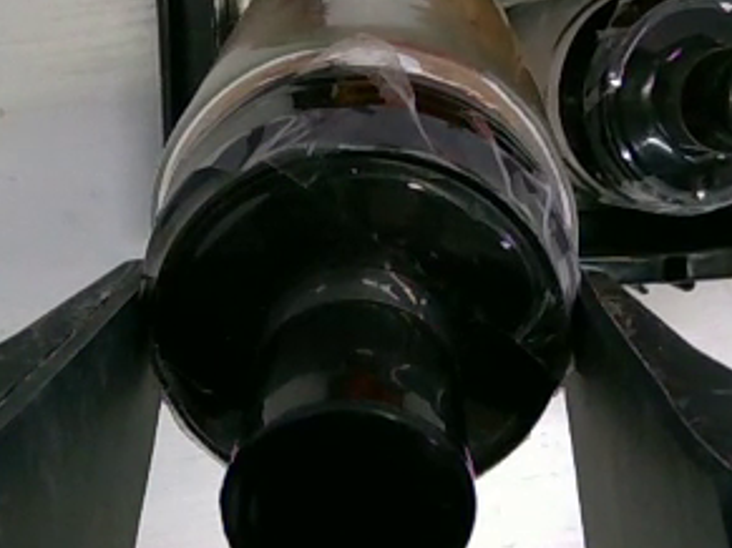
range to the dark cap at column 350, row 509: 0.10 m
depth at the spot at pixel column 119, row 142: 0.33 m
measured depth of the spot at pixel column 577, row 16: 0.25 m
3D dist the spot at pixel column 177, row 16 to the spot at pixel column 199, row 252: 0.19 m
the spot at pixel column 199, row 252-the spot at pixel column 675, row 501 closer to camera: The spot at pixel column 675, row 501
